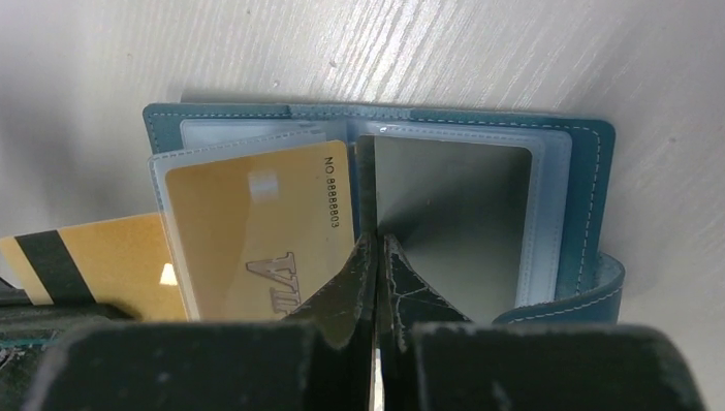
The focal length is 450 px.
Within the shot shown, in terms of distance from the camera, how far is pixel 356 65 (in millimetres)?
142

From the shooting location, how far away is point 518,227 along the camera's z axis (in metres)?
0.138

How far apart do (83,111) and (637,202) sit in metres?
0.219

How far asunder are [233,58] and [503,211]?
10.7 centimetres

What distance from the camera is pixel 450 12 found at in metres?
0.125

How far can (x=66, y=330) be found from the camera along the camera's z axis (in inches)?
5.60

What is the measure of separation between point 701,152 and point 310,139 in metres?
0.111

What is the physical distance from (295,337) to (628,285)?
136 millimetres

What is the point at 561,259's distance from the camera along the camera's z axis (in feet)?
0.451

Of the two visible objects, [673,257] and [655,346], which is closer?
[655,346]

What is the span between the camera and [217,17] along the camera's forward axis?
15.5cm

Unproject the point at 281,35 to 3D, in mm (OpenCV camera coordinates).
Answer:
(-27, -57, 148)

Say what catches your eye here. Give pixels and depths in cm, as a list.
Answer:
- open card holder (589, 185): 12.6 cm
- gold card (86, 265): 14.1 cm

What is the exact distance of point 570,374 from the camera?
31mm

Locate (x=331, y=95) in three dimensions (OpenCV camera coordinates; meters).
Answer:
(-0.010, -0.037, 0.150)

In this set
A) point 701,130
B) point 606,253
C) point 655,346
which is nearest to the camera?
point 655,346

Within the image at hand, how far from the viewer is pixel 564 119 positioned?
12.3 cm

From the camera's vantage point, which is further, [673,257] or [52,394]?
[673,257]
